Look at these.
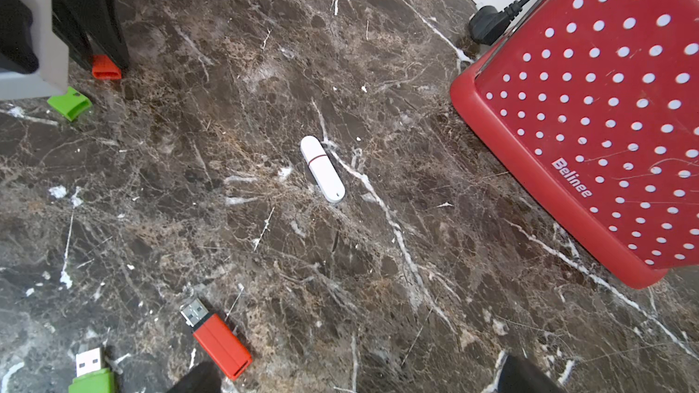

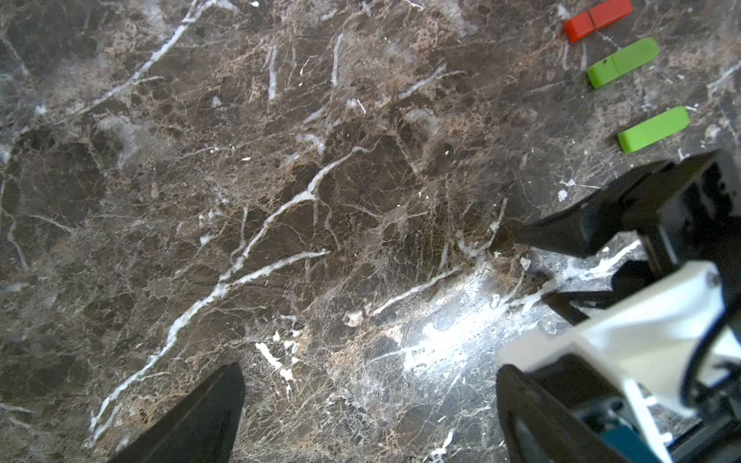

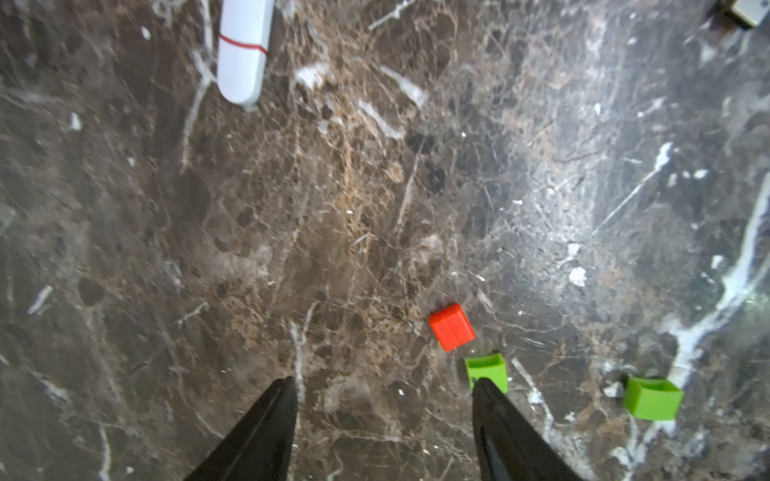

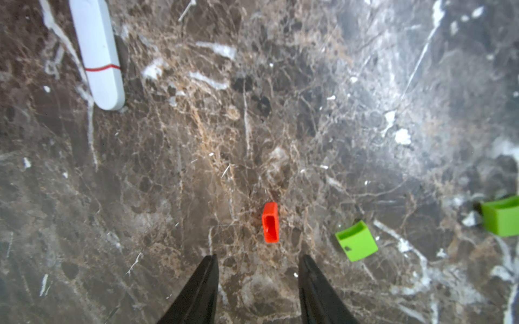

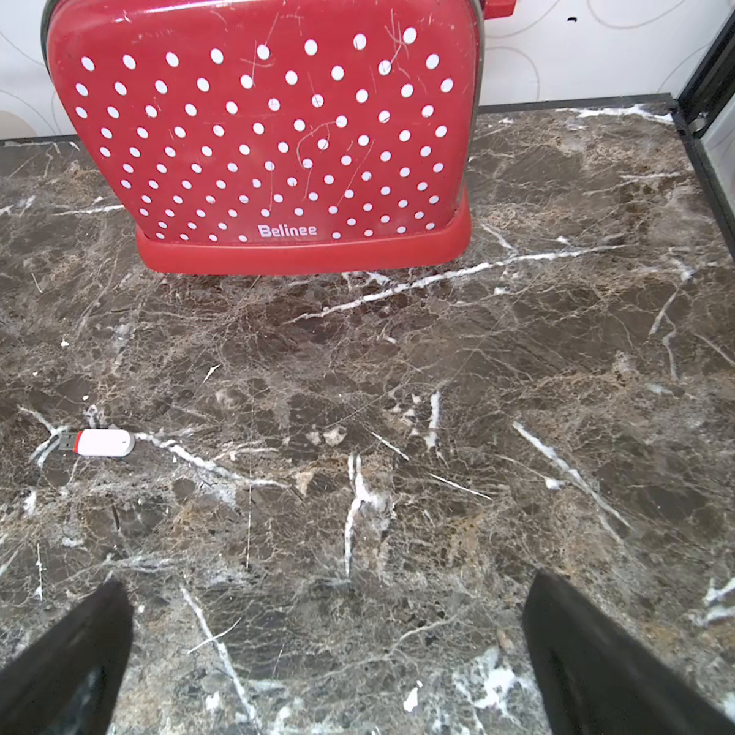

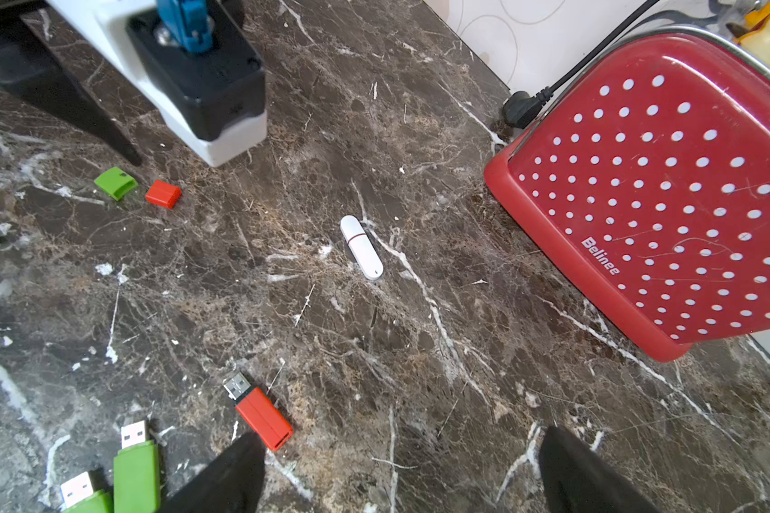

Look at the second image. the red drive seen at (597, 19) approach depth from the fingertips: 20.6 cm
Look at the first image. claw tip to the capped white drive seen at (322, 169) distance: 18.7 cm
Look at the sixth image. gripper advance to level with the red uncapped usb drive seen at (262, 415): 7.8 cm
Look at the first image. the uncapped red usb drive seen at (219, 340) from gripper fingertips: 14.5 cm
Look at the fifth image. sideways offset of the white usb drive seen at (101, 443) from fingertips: left 17.1 cm
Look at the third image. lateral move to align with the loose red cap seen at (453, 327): right 3.4 cm
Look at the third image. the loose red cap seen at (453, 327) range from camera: 13.0 cm
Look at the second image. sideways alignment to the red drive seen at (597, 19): right 19.3 cm
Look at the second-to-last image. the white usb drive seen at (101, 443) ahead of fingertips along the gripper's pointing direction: 18.2 cm
